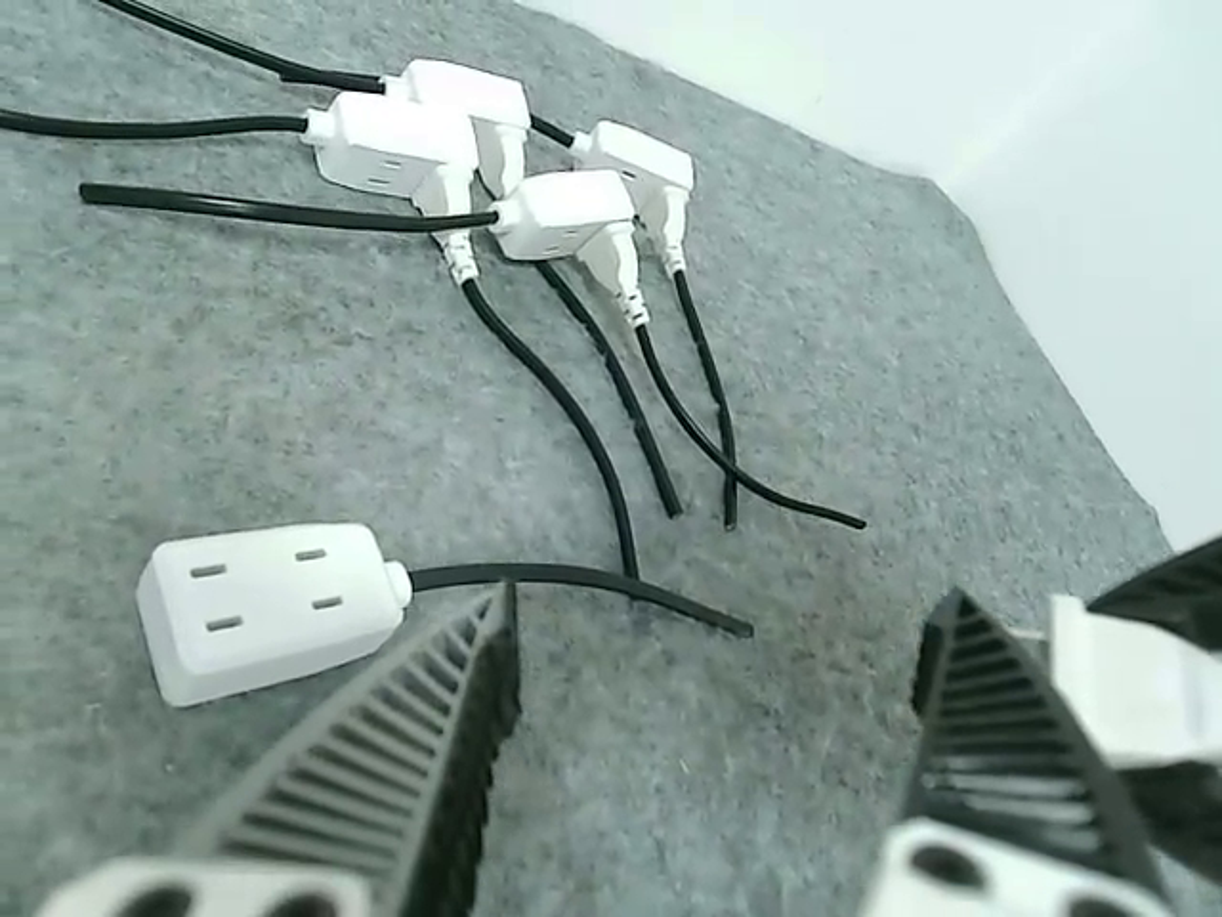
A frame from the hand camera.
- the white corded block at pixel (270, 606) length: 5.7 cm.
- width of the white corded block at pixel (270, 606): 3.3 cm.
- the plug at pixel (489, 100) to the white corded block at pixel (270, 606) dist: 22.2 cm.
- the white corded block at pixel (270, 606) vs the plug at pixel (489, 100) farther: The plug.
